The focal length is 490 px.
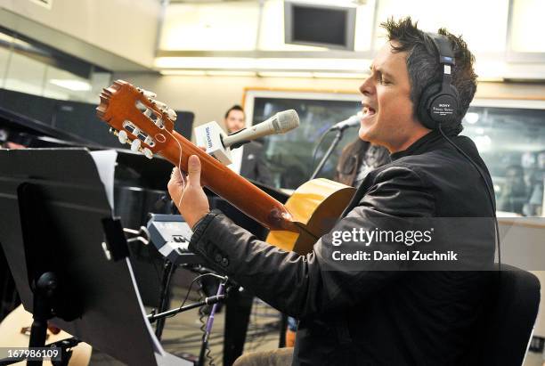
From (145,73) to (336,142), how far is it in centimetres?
503

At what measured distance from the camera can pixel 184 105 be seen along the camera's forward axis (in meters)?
6.49

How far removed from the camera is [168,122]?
121 cm

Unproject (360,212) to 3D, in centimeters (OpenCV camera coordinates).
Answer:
(18, 6, 99)

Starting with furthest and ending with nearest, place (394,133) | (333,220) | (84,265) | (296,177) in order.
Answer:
(296,177), (333,220), (394,133), (84,265)

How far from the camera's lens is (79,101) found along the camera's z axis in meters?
6.26

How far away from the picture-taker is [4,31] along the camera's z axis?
514 cm

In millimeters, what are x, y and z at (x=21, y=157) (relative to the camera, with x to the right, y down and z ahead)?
(-505, -52, 980)

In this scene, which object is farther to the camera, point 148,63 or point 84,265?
point 148,63

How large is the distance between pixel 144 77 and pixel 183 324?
162 inches

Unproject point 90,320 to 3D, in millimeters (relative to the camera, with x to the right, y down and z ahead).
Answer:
(-375, 283, 1002)

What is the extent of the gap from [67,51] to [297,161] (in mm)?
3181

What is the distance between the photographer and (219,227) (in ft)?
3.40

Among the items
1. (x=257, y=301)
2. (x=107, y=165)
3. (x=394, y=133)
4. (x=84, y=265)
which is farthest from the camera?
(x=257, y=301)

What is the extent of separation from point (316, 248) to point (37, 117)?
512cm

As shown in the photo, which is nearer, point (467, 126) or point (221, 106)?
point (467, 126)

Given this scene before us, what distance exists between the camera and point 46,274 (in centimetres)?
100

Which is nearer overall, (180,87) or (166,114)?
(166,114)

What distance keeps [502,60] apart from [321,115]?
1920 millimetres

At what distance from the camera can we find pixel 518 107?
15.5 ft

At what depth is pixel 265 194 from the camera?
1.39 m

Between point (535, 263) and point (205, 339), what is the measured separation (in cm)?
126

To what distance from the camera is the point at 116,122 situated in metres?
1.13
